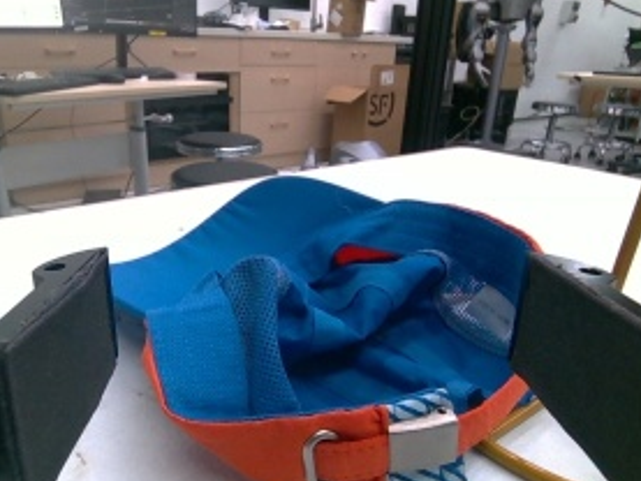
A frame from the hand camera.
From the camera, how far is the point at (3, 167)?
162.9 centimetres.
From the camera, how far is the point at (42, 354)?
6.6 centimetres.
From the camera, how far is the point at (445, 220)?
27.2 centimetres.
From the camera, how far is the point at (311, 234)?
30.2 centimetres.
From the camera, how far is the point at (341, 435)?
14.0 centimetres.
